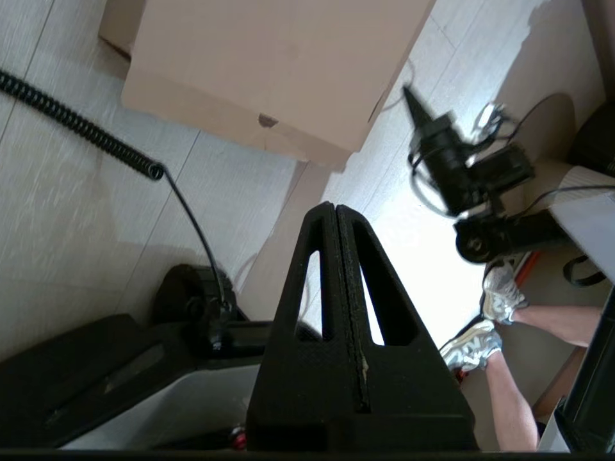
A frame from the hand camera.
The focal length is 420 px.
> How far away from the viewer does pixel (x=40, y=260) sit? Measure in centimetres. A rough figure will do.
54
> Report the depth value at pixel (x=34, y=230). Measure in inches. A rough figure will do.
21
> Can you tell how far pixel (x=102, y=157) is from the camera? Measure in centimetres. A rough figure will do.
53
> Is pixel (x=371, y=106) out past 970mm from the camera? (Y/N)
N
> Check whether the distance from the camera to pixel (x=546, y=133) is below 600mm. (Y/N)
N
